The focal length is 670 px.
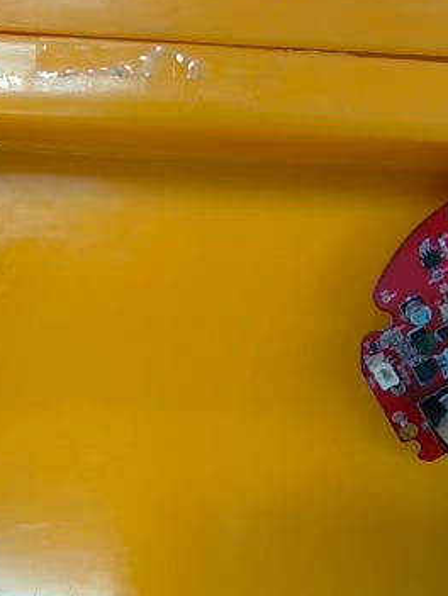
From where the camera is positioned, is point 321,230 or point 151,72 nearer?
point 151,72

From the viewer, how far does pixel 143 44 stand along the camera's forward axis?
5.22 inches

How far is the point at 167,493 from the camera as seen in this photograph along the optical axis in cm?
21.6

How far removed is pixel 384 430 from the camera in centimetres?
21.4

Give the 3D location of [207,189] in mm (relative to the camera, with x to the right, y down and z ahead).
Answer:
(-5, -31, 200)

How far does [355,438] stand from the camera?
0.214 metres

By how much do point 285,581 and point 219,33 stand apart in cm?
17.6

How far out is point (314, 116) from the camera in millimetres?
135

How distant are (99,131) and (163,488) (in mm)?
120

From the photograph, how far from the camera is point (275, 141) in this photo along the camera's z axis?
15.2 centimetres

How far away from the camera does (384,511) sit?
21.9cm

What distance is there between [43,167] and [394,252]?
10.7 centimetres

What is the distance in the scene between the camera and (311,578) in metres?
0.223

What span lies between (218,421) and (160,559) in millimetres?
54

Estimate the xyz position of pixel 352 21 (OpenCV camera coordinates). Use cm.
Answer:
(2.5, -5.3, 13.2)

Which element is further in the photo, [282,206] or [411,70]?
[282,206]

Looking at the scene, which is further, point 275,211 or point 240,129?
point 275,211

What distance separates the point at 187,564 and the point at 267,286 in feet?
0.326

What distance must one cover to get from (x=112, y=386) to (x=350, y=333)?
0.251 feet

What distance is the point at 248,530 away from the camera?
21.9 centimetres

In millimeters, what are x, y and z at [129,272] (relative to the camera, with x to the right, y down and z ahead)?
(-28, -7, 204)
